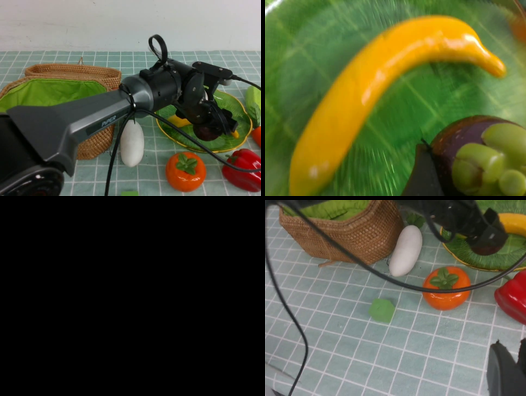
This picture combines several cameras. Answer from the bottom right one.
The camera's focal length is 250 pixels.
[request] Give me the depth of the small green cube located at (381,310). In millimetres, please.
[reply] Somewhere near 475 millimetres.
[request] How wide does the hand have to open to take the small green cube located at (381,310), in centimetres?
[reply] Something like 5.0 centimetres.
